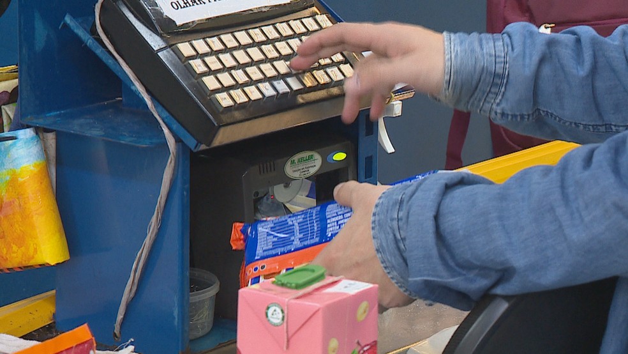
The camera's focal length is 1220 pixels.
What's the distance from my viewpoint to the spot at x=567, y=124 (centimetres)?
156.9 cm
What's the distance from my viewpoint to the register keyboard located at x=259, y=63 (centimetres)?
162.4 cm
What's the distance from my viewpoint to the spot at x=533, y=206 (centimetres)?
130.6 cm
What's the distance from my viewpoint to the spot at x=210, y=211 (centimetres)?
169.4 cm
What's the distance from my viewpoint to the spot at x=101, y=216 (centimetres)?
165.0 cm
